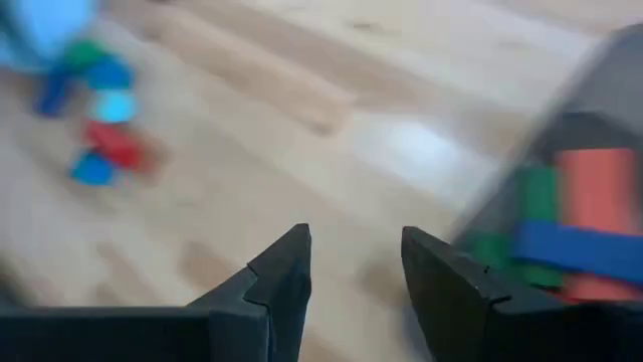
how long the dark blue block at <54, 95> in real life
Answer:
Roughly 63 millimeters at its longest.
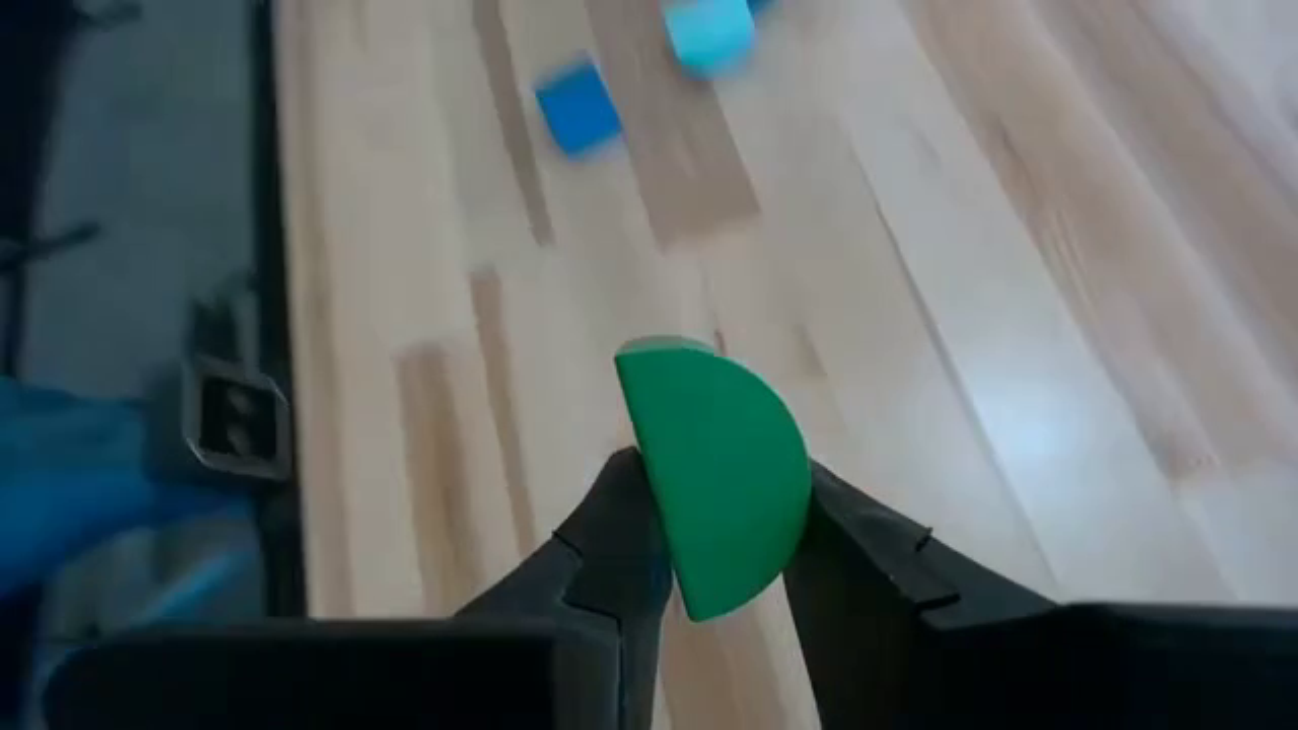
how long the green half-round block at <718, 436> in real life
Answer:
Roughly 35 millimeters at its longest.
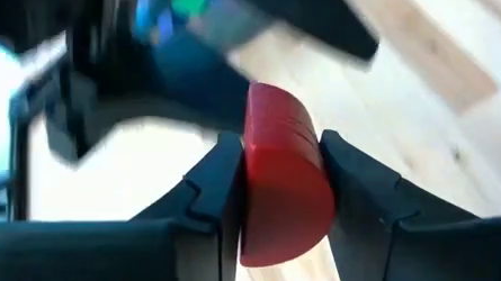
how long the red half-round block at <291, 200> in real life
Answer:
Roughly 45 millimeters at its longest.
